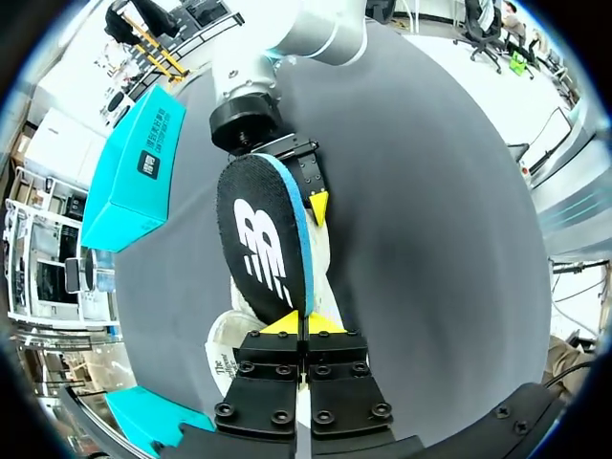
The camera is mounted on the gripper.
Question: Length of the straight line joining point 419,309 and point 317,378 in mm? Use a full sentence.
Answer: The real-world distance between point 419,309 and point 317,378 is approximately 191 millimeters.

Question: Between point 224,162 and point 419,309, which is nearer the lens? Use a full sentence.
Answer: Weighing point 419,309 against point 224,162 for camera distance, the nearer is point 419,309.

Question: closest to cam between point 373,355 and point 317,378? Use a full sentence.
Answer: In this photo, of point 373,355 and point 317,378, the one closer to the camera is point 317,378.

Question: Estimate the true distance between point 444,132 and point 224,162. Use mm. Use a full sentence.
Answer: Between point 444,132 and point 224,162, the distance is 374 millimeters.

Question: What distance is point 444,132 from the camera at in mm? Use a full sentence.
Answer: The camera sees point 444,132 at a depth of 228 millimeters.

